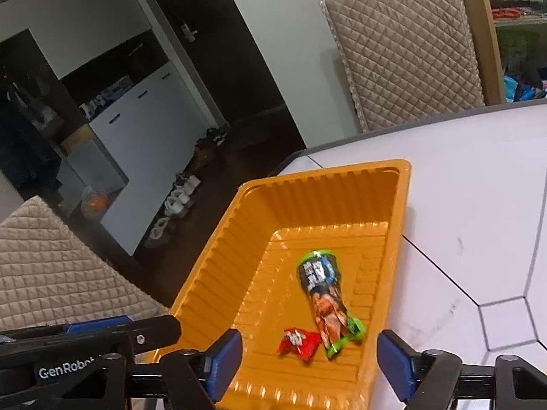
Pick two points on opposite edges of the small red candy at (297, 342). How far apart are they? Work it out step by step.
Real span ≈ 3.4 cm
Edge pixels: (282, 338), (317, 348)
Apparent span = √((317 - 282)² + (348 - 338)²) = 36 px
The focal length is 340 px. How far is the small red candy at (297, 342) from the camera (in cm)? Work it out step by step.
Depth = focal length · real span / apparent span = 340 · 3.4 / 36 = 32.1 cm
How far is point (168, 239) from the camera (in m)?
2.106
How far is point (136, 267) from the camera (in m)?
1.987
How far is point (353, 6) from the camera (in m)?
0.832
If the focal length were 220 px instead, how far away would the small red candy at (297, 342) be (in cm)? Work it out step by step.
Depth = focal length · real span / apparent span = 220 · 3.4 / 36 = 20.8 cm
